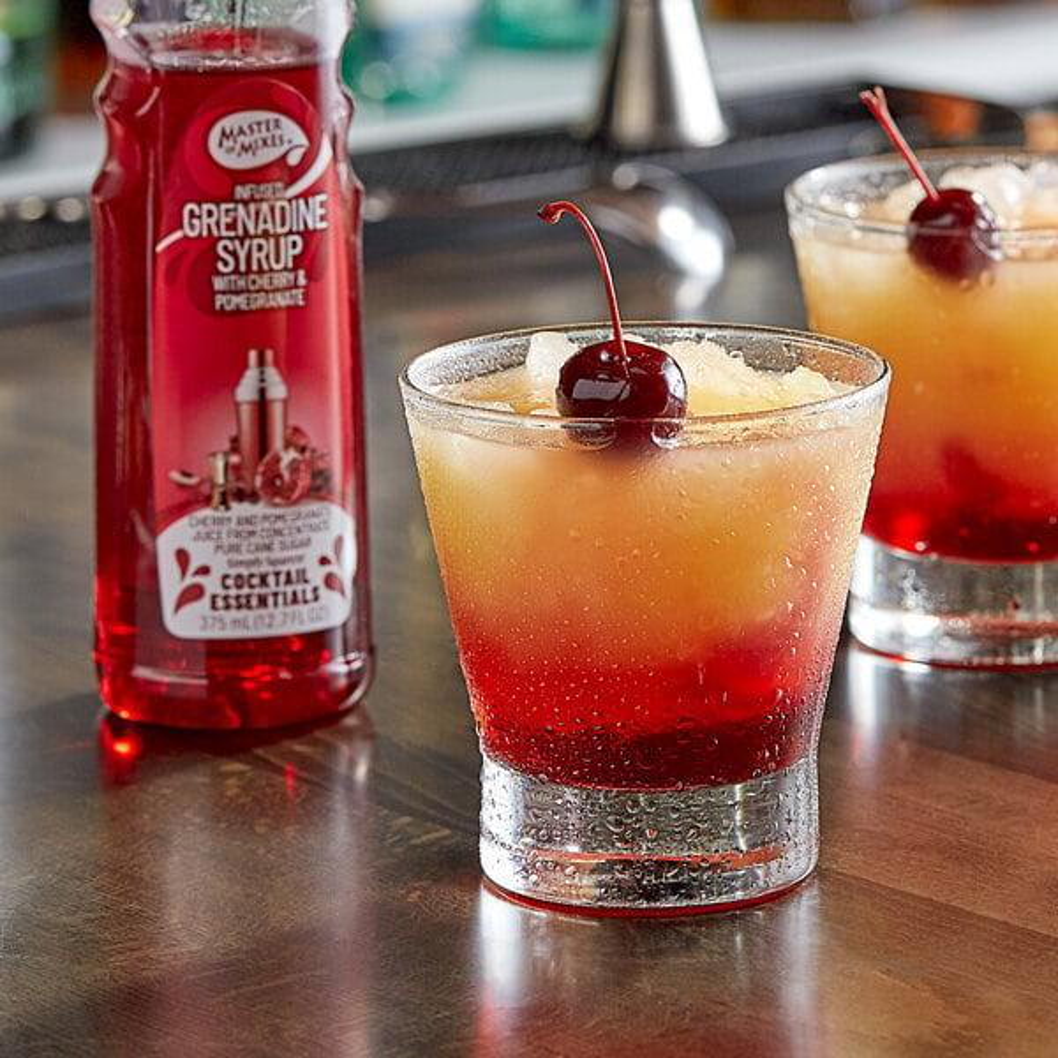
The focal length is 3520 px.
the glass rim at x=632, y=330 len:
0.09 metres
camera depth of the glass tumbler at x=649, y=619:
0.64 metres
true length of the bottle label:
0.12 metres
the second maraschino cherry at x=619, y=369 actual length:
0.05 metres
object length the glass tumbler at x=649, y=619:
0.11 metres
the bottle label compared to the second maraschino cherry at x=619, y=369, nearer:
The second maraschino cherry
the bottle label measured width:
0.04 metres
